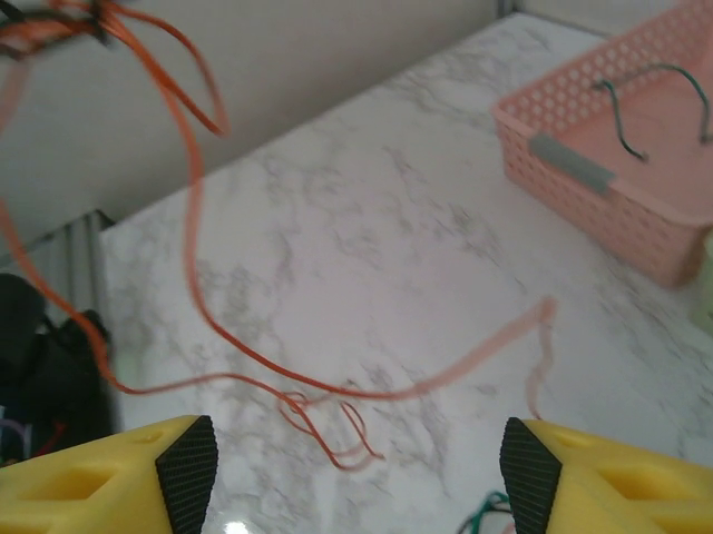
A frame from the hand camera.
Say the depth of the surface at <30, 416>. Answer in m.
I'd estimate 0.362m.

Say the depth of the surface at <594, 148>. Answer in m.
I'd estimate 0.440m.

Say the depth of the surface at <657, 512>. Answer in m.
I'd estimate 0.058m.

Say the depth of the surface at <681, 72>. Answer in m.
I'd estimate 0.464m.

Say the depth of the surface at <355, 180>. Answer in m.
I'd estimate 0.517m.

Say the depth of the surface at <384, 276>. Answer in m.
I'd estimate 0.414m.

